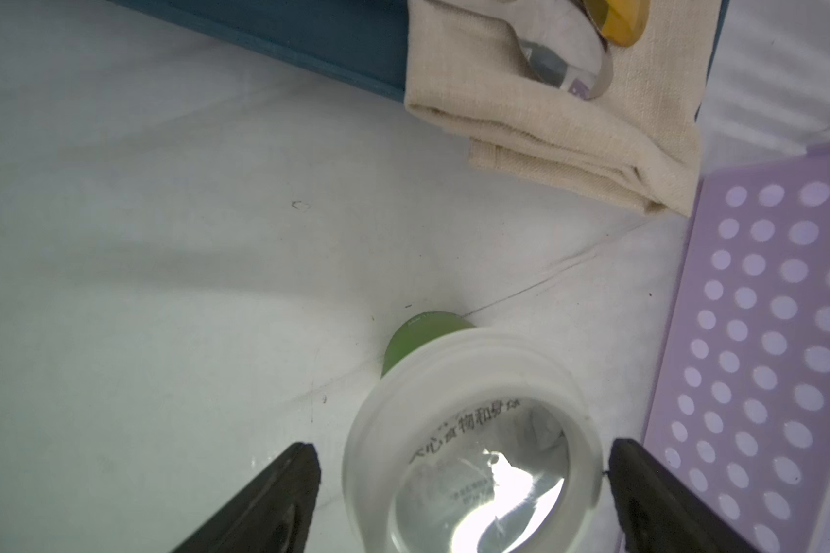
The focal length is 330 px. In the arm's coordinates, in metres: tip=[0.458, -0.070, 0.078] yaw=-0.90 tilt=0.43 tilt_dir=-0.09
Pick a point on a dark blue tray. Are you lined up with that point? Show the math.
Dark blue tray: pixel (300, 30)
Spot straight below the gripper: (413, 363)
Offset right in the picture ≈ -0.039 m
Offset up in the picture ≈ 0.123 m
Picture right, in the arm's axes = (cos(yaw), sin(yaw)) = (cos(-0.90), sin(-0.90)) = (0.622, -0.783)
Picture up, in the arm's axes = (-sin(yaw), cos(yaw)) = (0.783, 0.622)
Move = offset right · picture right + offset up · picture up = -0.039 · (0.622, -0.783) + 0.123 · (0.783, 0.622) = (0.072, 0.107) m
Target = tip + move = (0.458, -0.070) + (0.072, 0.107) = (0.530, 0.037) m
Length of the move = √(0.072² + 0.107²) = 0.129 m
Lined up (within 0.02 m)? 0.129 ≥ 0.02, so no
